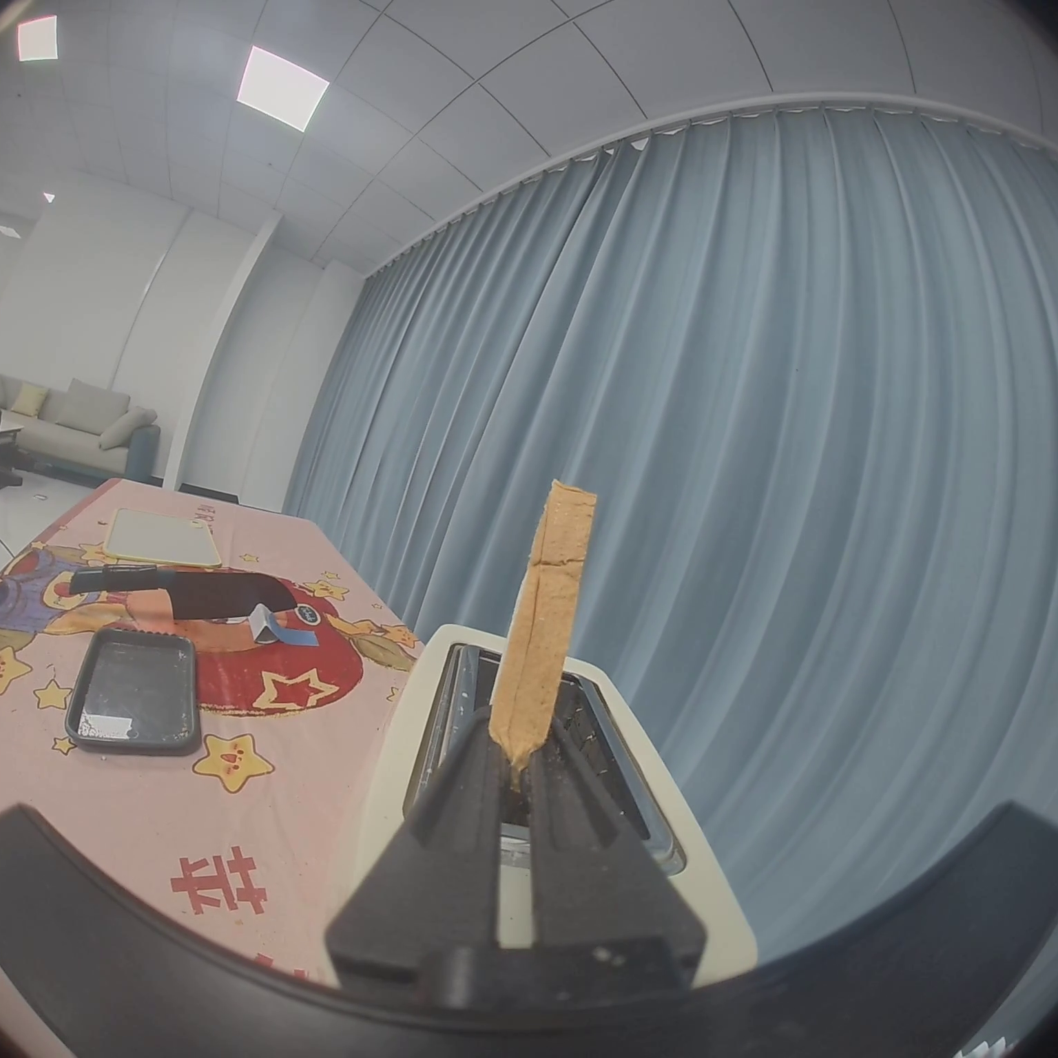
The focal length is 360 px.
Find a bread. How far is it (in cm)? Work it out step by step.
Pixel: (545, 614)
Edge pixels: (510, 628), (571, 643)
Size in the image = √((571 - 510)² + (643 - 628)²) = 63 px
Actual size ≈ 1.5 cm
Distance = focal length × actual size / size in the image = 360 × 1.5 / 63 = 8.6 cm
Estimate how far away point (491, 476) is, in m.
1.220
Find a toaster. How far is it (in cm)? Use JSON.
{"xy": [397, 789], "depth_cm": 9.6}
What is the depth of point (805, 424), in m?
0.626
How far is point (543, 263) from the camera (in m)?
1.285
